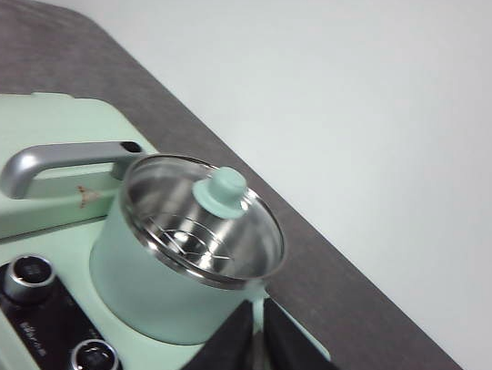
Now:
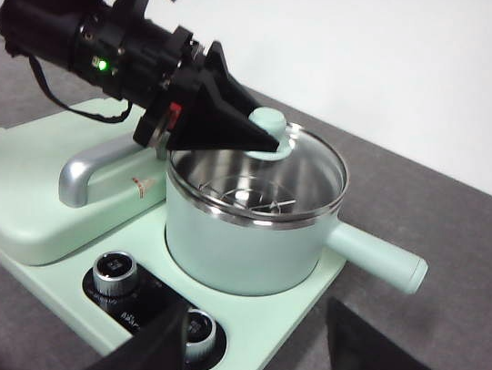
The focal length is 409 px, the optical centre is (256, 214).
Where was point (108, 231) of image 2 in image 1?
[34, 231]
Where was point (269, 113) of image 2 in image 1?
[234, 176]
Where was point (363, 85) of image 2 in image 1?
[316, 170]
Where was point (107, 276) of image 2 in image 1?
[20, 279]
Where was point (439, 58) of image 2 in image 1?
[385, 173]
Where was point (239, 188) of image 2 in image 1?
[181, 229]
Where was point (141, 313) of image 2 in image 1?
[41, 328]
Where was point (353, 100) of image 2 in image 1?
[304, 180]
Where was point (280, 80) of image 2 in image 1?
[246, 138]
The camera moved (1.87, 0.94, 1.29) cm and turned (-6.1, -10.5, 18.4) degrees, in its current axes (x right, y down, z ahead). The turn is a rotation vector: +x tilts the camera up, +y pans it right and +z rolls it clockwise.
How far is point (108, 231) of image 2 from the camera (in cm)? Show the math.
Same point in image 1: (34, 231)
Lens distortion: small
With the camera's turn undone = (34, 231) rotated by (6.1, 10.5, -18.4) degrees = (132, 241)
Shift in x = 132 − 108 = 24 px
Pixels from centre = 132 − 256 = -124 px
Depth = (focal length × move right − pixels from centre × move ahead) / shift = (409 × 1.87 − (-124) × 1.29) / 24 = (764.83 − (-159.96)) / 24 = 924.79 / 24 = 38.5 cm
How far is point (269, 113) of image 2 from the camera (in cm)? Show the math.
Same point in image 1: (234, 176)
Lens distortion: small
With the camera's turn undone = (234, 176) rotated by (6.1, 10.5, -18.4) degrees = (290, 129)
Shift in x = 290 − 269 = 21 px
Pixels from centre = 290 − 256 = 34 px
Depth = (focal length × move right − pixels from centre × move ahead) / shift = (409 × 1.87 − 34 × 1.29) / 21 = (764.83 − 43.86) / 21 = 720.97 / 21 = 34.3 cm
